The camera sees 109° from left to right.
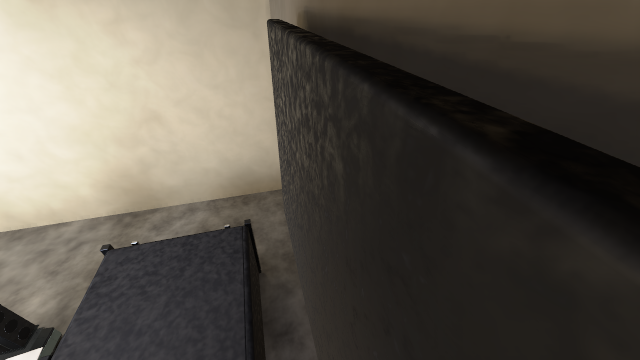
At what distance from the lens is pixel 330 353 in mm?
940

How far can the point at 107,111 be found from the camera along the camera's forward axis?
10.043 ft

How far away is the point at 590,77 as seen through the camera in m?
0.272

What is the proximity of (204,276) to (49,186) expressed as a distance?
10.915 ft

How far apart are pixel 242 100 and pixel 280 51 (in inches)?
103.70

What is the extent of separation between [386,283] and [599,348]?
0.250 meters

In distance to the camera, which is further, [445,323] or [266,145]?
[266,145]

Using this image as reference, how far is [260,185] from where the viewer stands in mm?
4434

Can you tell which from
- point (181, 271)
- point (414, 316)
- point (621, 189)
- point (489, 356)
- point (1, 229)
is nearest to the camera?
point (621, 189)

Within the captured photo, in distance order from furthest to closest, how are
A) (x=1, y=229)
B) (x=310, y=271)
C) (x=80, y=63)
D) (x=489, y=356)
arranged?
(x=1, y=229) > (x=80, y=63) > (x=310, y=271) > (x=489, y=356)

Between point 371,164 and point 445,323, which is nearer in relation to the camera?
point 445,323

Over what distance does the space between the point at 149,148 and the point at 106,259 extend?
6.146 feet

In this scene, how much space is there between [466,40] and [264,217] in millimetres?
3893

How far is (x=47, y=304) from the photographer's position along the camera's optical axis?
2.780m

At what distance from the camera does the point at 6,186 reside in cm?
325.4

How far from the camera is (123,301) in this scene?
1.874 meters

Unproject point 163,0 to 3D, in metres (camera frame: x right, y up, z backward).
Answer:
(-1.747, 2.004, -2.593)

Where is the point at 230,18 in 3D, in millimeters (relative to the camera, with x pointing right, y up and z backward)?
(-1097, 1979, -2845)

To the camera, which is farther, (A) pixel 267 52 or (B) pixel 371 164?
(A) pixel 267 52

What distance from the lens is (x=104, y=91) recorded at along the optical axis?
292.8cm

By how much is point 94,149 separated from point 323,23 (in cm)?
388.5

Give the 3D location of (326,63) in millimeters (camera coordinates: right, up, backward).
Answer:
(14, 242, -482)

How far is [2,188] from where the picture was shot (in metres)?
3.255
